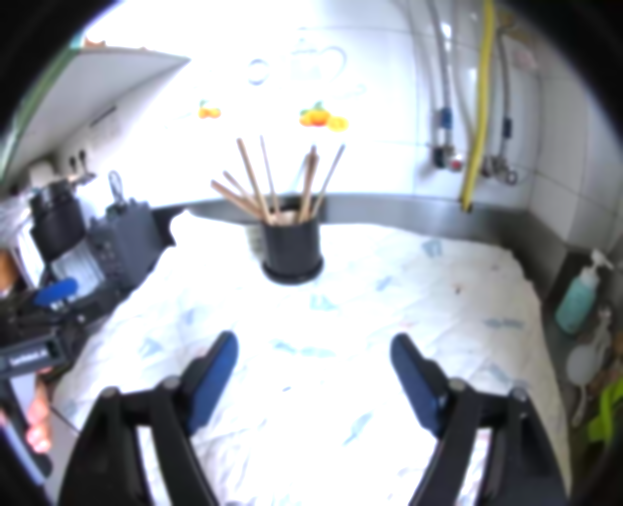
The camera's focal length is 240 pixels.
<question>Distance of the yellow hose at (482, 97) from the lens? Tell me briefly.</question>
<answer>The z-distance from the camera to the yellow hose at (482, 97) is 26.0 centimeters.</answer>
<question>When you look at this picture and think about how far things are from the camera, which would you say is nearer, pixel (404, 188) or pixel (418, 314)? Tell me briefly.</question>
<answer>Of pixel (418, 314) and pixel (404, 188), the one nearer the lens is pixel (418, 314).</answer>
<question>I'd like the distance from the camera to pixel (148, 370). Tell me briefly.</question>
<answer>The estimated depth of pixel (148, 370) from the camera is 25.8 centimeters.</answer>
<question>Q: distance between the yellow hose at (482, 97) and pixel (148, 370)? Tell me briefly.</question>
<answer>Straight-line distance, the yellow hose at (482, 97) to pixel (148, 370): 70.2 centimeters.</answer>
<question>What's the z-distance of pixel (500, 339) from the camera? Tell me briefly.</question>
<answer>Looking through the camera, pixel (500, 339) is about 26.1 centimeters away.</answer>
